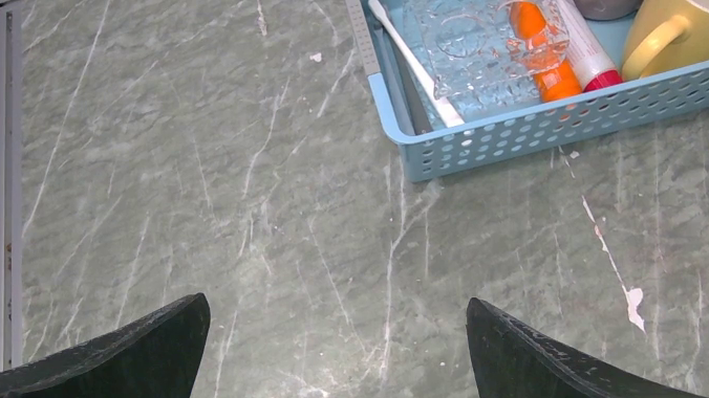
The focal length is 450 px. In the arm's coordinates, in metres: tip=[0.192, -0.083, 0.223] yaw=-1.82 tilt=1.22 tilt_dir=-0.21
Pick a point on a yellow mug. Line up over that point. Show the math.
Yellow mug: at (687, 31)
Spot straight below the gripper: (377, 365)
Error right in the image ~ 0.214 m
Error up in the image ~ 0.208 m
Image right, in the arm's axes = (cos(yaw), sin(yaw)) = (cos(-1.82), sin(-1.82)) = (-0.247, -0.969)
Image up, in the arm's axes = (-sin(yaw), cos(yaw)) = (0.969, -0.247)
Move = error right * image right + error up * image up = 0.214 * (-0.247, -0.969) + 0.208 * (0.969, -0.247) = (0.149, -0.259) m
Goal = tip + move = (0.192, -0.083) + (0.149, -0.259) = (0.341, -0.342) m
Length of the move = sqrt(0.149**2 + (-0.259)**2) = 0.299 m
Lined up to begin with (within 0.02 m)? 0.299 >= 0.02, so no
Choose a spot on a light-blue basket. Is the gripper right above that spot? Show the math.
Light-blue basket: at (449, 151)
Spot straight below the gripper: (377, 365)
Error right in the image ~ 0.058 m
Error up in the image ~ 0.152 m
Image right, in the arm's axes = (cos(yaw), sin(yaw)) = (cos(-1.82), sin(-1.82)) = (-0.247, -0.969)
Image up, in the arm's axes = (-sin(yaw), cos(yaw)) = (0.969, -0.247)
Move = error right * image right + error up * image up = 0.058 * (-0.247, -0.969) + 0.152 * (0.969, -0.247) = (0.133, -0.094) m
Goal = tip + move = (0.192, -0.083) + (0.133, -0.094) = (0.325, -0.177) m
Length of the move = sqrt(0.133**2 + (-0.094)**2) = 0.163 m
Lined up (within 0.02 m)? 0.163 >= 0.02, so no
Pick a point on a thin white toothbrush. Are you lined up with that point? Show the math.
Thin white toothbrush: at (425, 79)
Spot straight below the gripper: (377, 365)
Error right in the image ~ 0.045 m
Error up in the image ~ 0.255 m
Image right, in the arm's axes = (cos(yaw), sin(yaw)) = (cos(-1.82), sin(-1.82)) = (-0.247, -0.969)
Image up, in the arm's axes = (-sin(yaw), cos(yaw)) = (0.969, -0.247)
Move = error right * image right + error up * image up = 0.045 * (-0.247, -0.969) + 0.255 * (0.969, -0.247) = (0.236, -0.107) m
Goal = tip + move = (0.192, -0.083) + (0.236, -0.107) = (0.428, -0.190) m
Length of the move = sqrt(0.236**2 + (-0.107)**2) = 0.259 m
Lined up (within 0.02 m)? 0.259 >= 0.02, so no
